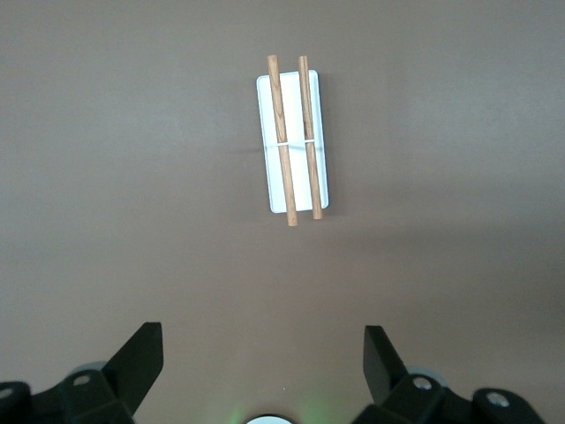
Find which of the point at (x=424, y=84) and the point at (x=340, y=348) lies farther from the camera. Answer in a sentence.
It's the point at (x=340, y=348).

Tell me the distance between the point at (x=92, y=359) and the point at (x=460, y=159). A rough figure will do. Tell me briefly.
Just about 82 cm.

How far is the point at (x=92, y=359) from where the picture was taken? A rough figure will do. Tell me briefly.
70 cm.

